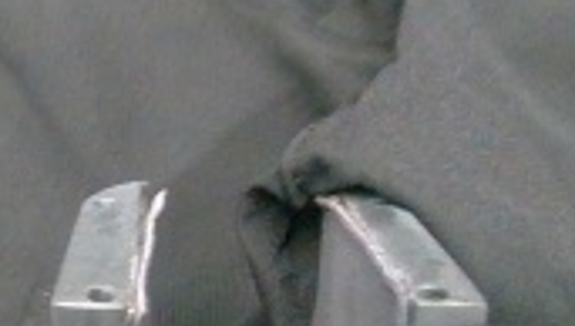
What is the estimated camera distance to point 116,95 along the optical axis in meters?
0.154

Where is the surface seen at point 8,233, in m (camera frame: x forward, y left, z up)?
(0.132, 0.053, -0.013)

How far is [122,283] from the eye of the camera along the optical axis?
7.6 cm

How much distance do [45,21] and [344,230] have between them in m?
0.095

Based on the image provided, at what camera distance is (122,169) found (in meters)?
0.143

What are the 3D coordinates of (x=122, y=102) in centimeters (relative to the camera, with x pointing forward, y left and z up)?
(15.3, 3.5, 1.3)

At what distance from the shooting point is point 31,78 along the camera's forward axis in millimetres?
151

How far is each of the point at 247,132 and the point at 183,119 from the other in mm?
14

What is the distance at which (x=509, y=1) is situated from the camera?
181mm

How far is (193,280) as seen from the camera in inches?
5.10

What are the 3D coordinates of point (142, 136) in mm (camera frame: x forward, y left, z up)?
(150, 30, 6)

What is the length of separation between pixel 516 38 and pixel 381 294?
110 millimetres

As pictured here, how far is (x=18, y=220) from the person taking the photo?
134 mm

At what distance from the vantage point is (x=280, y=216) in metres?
0.126

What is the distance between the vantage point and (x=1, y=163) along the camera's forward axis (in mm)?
140
